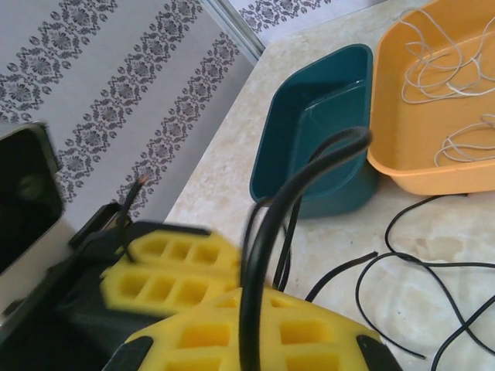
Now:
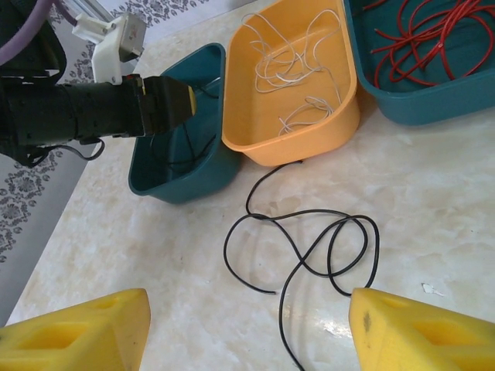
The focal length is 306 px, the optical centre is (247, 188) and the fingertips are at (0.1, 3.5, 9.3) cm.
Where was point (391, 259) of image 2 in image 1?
out of view
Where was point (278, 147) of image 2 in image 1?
[441, 177]
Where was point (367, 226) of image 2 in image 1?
out of view
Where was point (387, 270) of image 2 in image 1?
out of view
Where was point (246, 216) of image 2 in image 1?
[389, 253]
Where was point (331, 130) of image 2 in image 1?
out of view
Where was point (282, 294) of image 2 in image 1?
[434, 363]
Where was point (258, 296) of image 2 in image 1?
[397, 354]
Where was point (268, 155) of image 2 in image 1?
[424, 184]
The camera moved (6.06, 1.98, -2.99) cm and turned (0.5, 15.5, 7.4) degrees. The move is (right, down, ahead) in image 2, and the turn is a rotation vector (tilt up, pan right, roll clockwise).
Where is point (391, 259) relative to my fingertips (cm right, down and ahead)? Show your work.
In image 1: out of view, so can't triangulate
Depth ≈ 26.9 cm
Right of the camera ≈ 12.8 cm
Down from the camera ≈ 6.3 cm
Offset = (right, down, depth) - fingertips = (12.8, 6.3, 26.9) - (0.1, 3.5, 9.3) = (12.7, 2.8, 17.6) cm
Between the fingers? no
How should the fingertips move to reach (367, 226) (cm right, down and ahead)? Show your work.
In image 1: out of view, so can't triangulate
Depth ≈ 29.3 cm
Right of the camera = (x - centre x) · depth / focal length = (367 - 247) · 29.3 / 306 = 11.5 cm
Down from the camera = (y - centre y) · depth / focal length = (226 - 188) · 29.3 / 306 = 3.6 cm
Offset = (right, down, depth) - fingertips = (11.5, 3.6, 29.3) - (0.1, 3.5, 9.3) = (11.4, 0.1, 20.0) cm
Between the fingers? no
